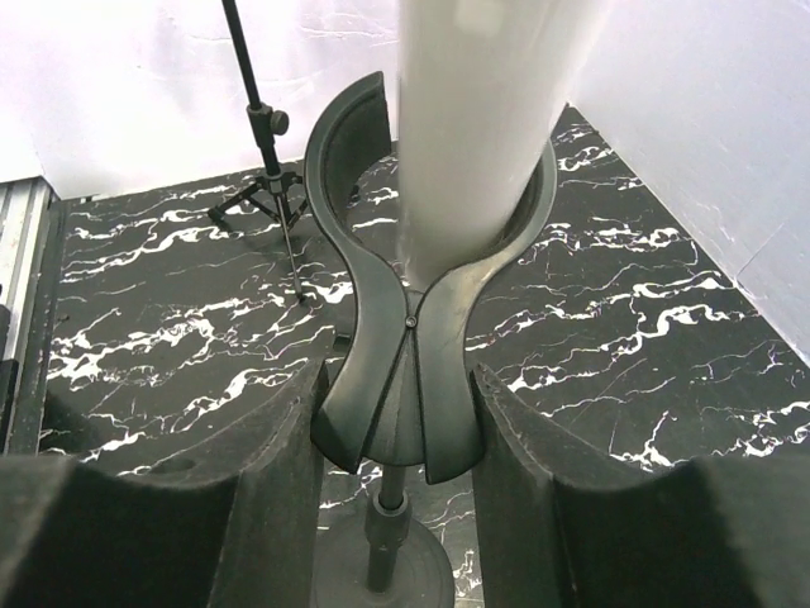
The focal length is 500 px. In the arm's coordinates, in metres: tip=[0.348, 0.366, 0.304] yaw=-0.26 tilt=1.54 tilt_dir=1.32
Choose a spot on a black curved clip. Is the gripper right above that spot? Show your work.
Black curved clip: at (398, 408)
Where the gripper would land: (400, 375)
Error right in the picture ≈ 0.000 m
Error up in the picture ≈ -0.024 m
Picture right, in the arm's axes = (cos(yaw), sin(yaw)) = (cos(-0.26), sin(-0.26)) = (0.966, -0.257)
Picture up, in the arm's axes = (-sin(yaw), cos(yaw)) = (0.257, 0.966)
Move = error right × picture right + error up × picture up = 0.000 × (0.966, -0.257) + (-0.024) × (0.257, 0.966) = (-0.006, -0.023) m
Target = tip + move = (0.348, 0.366) + (-0.006, -0.023) = (0.342, 0.343) m
Length of the move = √((-0.006)² + (-0.023)²) = 0.024 m
Lined up (within 0.02 m)? 0.024 ≥ 0.02, so no
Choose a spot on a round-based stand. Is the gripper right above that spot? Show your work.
Round-based stand: at (423, 583)
Where the gripper would land: (400, 375)
Error right in the picture ≈ 0.016 m
Error up in the picture ≈ -0.008 m
Picture right, in the arm's axes = (cos(yaw), sin(yaw)) = (cos(-0.26), sin(-0.26)) = (0.966, -0.257)
Picture up, in the arm's axes = (-sin(yaw), cos(yaw)) = (0.257, 0.966)
Move = error right × picture right + error up × picture up = 0.016 × (0.966, -0.257) + (-0.008) × (0.257, 0.966) = (0.013, -0.012) m
Target = tip + move = (0.348, 0.366) + (0.013, -0.012) = (0.361, 0.354) m
Length of the move = √(0.013² + (-0.012)²) = 0.018 m
Lined up (within 0.02 m)? 0.018 < 0.02, so yes
